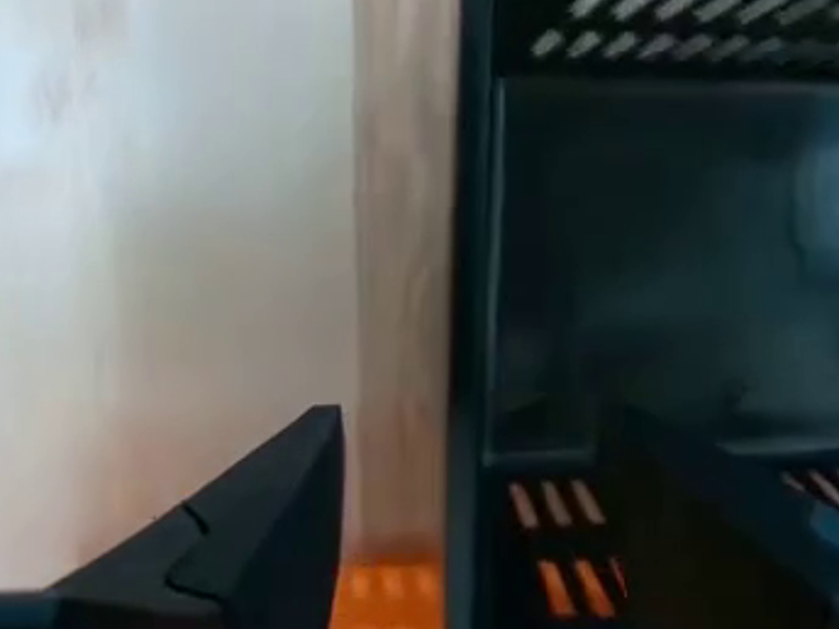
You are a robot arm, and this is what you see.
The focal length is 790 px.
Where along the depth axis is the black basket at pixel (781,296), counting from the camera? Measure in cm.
17.7 cm
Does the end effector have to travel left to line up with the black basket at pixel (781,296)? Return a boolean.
false
